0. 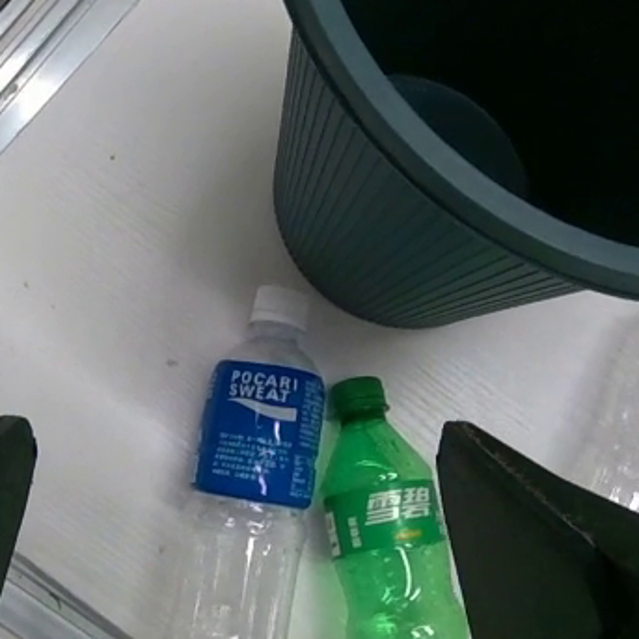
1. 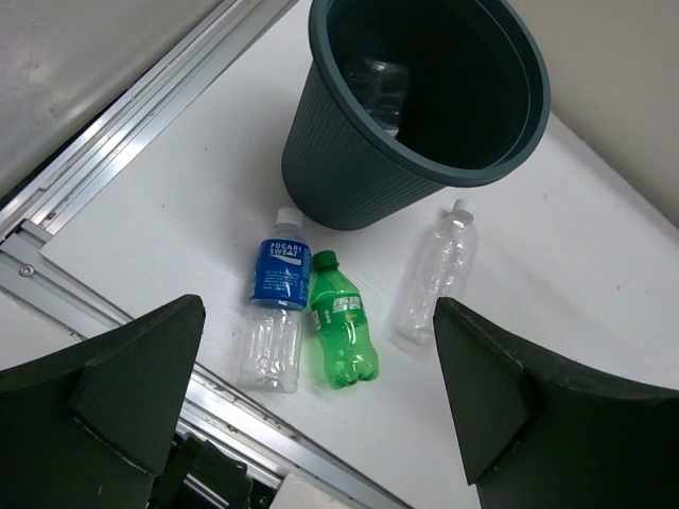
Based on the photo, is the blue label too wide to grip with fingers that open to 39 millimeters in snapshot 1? Yes.
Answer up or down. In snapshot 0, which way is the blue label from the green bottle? Up.
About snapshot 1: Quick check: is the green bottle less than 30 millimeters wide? No.
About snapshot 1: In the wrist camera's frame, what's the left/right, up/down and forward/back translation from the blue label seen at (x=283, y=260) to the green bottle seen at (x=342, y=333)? Right by 65 millimeters, then down by 82 millimeters, then forward by 11 millimeters.
